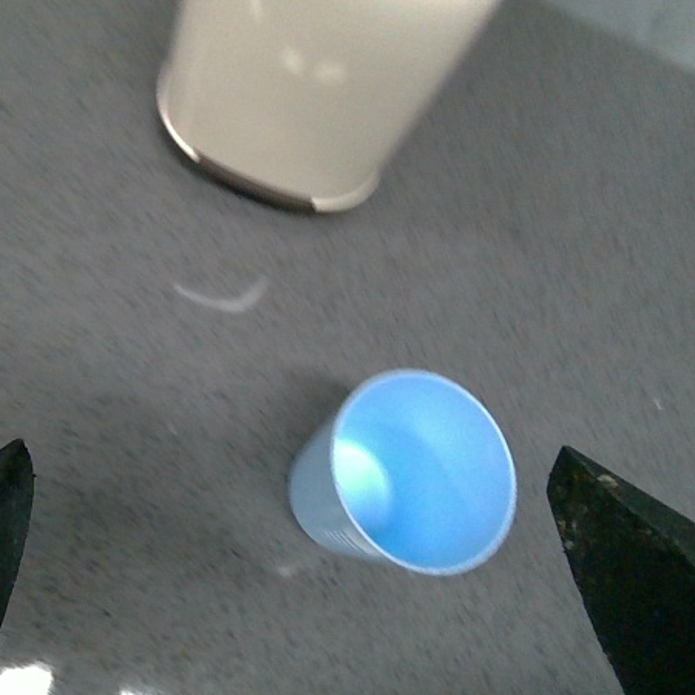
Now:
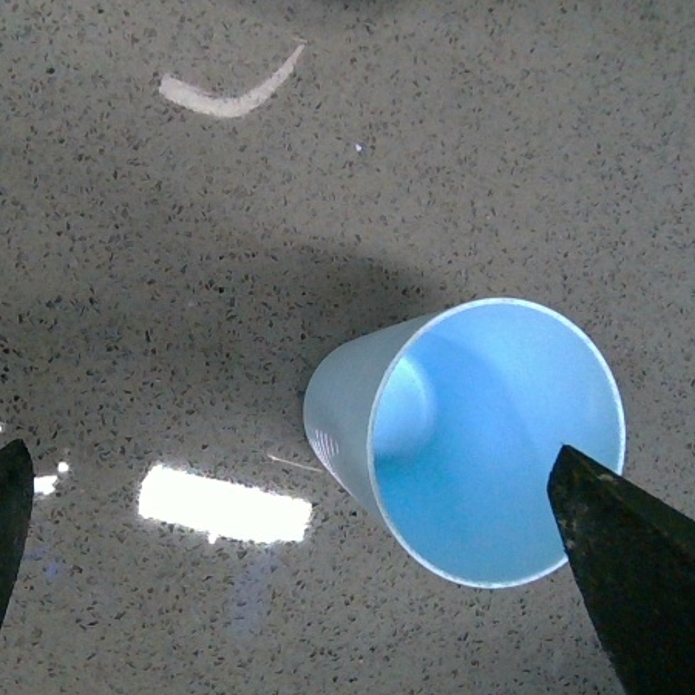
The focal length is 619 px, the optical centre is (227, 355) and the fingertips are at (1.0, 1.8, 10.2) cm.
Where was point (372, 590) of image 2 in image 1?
[353, 653]
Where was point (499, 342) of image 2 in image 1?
[417, 416]
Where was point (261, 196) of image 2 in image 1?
[257, 337]
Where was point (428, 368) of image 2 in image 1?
[378, 455]
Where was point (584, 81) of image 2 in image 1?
[478, 271]
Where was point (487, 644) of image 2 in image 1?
out of view
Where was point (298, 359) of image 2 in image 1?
[284, 451]
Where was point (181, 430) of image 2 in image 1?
[195, 501]
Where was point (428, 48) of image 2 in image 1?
[368, 248]
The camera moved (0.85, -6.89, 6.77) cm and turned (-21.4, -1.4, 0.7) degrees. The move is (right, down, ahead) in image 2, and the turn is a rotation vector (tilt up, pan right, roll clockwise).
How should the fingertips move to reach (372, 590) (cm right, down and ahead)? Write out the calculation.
Match in image 1: (353, 653)
Lens distortion: small
Corrected for the turn = (353, 653) rotated by (21.4, 1.4, -0.7) degrees = (358, 401)
Parallax in y = 401 - 590 = -189 px
Pixels from centre = 401 - 355 = 46 px
Depth = (focal length * move down - pixels from centre * move ahead) / parallax = (619 * (-6.89) - 46 * 6.77) / (-189) = (-4264.91 - 311.42) / (-189) = -4576.33 / (-189) = 24.2 cm
Right of the camera = (x - centre x) * depth / focal length = (372 - 227) * 24.2 / 619 = 5.7 cm
Down from the camera = (y - centre y) * depth / focal length = (590 - 355) * 24.2 / 619 = 9.2 cm
From the fingertips = (right, down, depth) - fingertips = (5.7, 9.2, 24.2) - (1.0, 1.8, 10.2) = (4.7, 7.4, 14.0) cm
Is that point where the fingertips would close? no
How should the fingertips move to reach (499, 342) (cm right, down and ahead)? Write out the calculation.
Match in image 1: (417, 416)
Lens distortion: small
Corrected for the turn = (417, 416) rotated by (21.4, 1.4, -0.7) degrees = (440, 177)
Parallax in y = 177 - 342 = -165 px
Pixels from centre = 177 - 355 = -178 px
Depth = (focal length * move down - pixels from centre * move ahead) / parallax = (619 * (-6.89) - (-178) * 6.77) / (-165) = (-4264.91 - (-1205.06)) / (-165) = -3059.85 / (-165) = 18.5 cm
Right of the camera = (x - centre x) * depth / focal length = (499 - 227) * 18.5 / 619 = 8.1 cm
Down from the camera = (y - centre y) * depth / focal length = (342 - 355) * 18.5 / 619 = -0.4 cm
From the fingertips = (right, down, depth) - fingertips = (8.1, -0.4, 18.5) - (1.0, 1.8, 10.2) = (7.1, -2.2, 8.3) cm
Is that point where the fingertips would close? no
